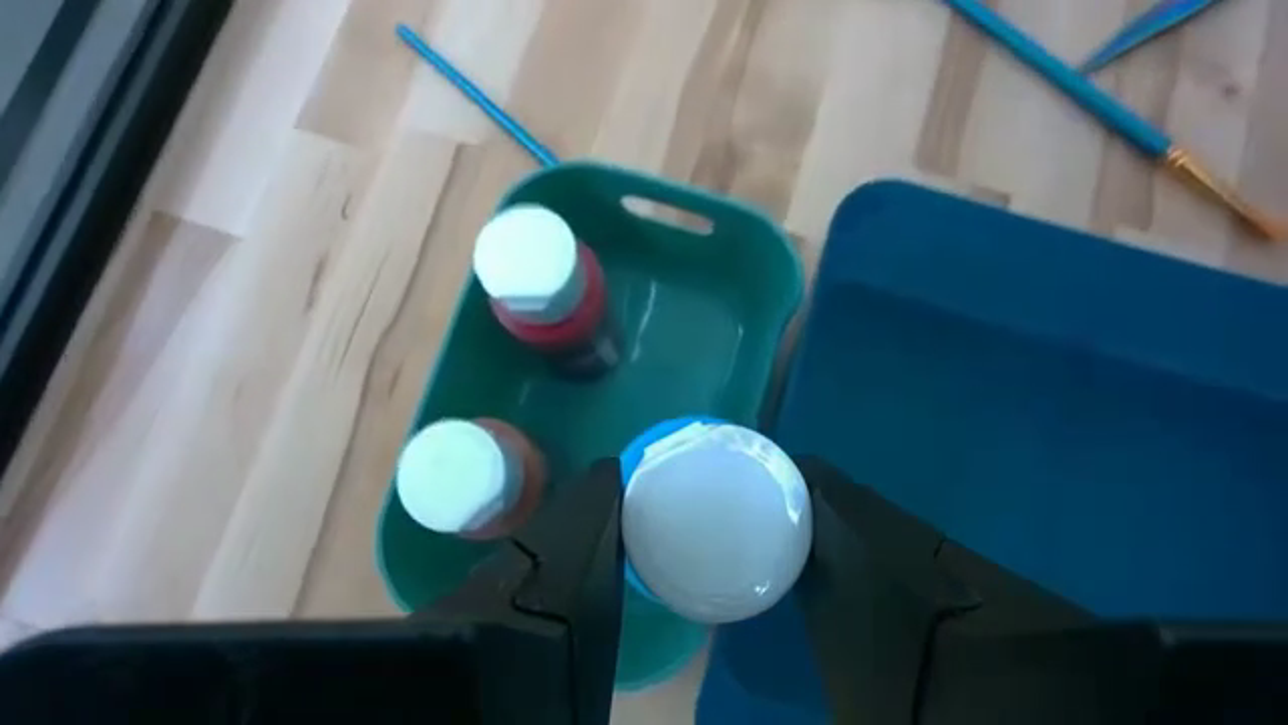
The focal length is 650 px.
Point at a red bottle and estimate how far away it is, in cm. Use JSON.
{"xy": [538, 270], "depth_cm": 16.5}
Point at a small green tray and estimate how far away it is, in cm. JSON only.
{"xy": [705, 288], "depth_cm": 26.1}
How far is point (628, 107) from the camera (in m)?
0.285
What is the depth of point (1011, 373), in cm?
25.8
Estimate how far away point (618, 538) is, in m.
0.085
